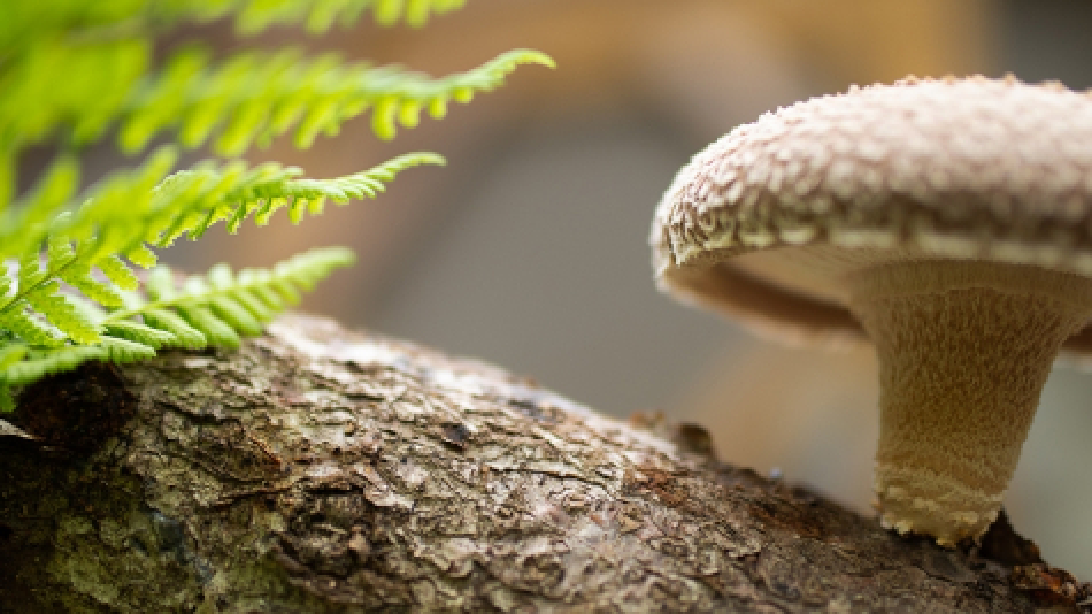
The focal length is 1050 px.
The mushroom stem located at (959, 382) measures 0.02 m across.
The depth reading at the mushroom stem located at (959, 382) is 0.13 m.
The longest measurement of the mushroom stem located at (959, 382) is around 0.04 m.
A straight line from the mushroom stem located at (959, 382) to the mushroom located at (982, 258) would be 0.02 m long.
